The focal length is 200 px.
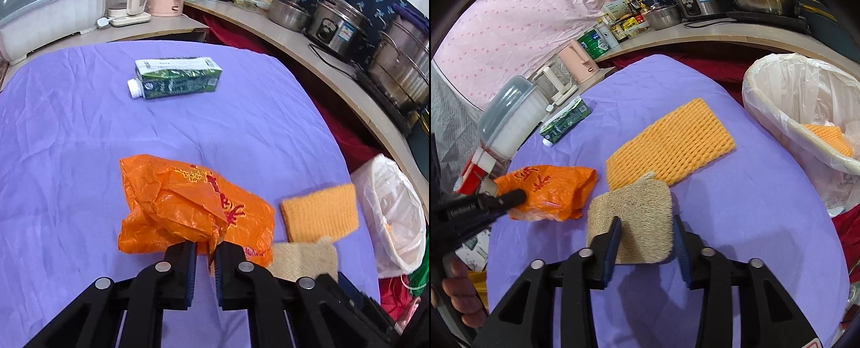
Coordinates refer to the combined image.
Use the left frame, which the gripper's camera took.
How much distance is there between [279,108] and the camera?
1.045 ft

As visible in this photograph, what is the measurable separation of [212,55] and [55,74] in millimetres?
324

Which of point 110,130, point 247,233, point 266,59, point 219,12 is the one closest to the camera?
point 247,233

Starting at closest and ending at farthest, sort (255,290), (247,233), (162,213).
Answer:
1. (255,290)
2. (162,213)
3. (247,233)

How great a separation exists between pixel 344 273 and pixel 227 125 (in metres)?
0.257

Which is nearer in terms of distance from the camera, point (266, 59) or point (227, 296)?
point (227, 296)

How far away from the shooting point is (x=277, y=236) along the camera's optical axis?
198mm

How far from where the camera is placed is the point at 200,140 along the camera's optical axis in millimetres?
236

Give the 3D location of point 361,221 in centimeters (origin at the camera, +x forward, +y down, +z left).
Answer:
(24.4, 7.4, -23.5)

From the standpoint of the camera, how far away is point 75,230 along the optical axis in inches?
5.75

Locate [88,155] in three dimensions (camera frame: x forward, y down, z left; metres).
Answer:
(0.188, -0.021, 0.139)

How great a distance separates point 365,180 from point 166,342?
1.198ft

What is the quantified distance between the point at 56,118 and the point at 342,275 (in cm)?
41.4

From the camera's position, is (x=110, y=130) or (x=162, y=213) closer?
(x=162, y=213)

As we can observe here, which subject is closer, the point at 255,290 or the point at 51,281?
the point at 255,290

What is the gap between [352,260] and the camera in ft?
0.673

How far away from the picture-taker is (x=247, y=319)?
0.146 metres

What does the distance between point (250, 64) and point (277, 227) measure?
1.141 feet

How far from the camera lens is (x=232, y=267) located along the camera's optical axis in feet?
0.263

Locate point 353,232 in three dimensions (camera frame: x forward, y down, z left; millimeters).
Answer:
(229, 84, -206)

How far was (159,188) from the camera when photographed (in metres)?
0.105

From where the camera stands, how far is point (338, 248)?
20.9cm

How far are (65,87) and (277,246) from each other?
1.242 feet
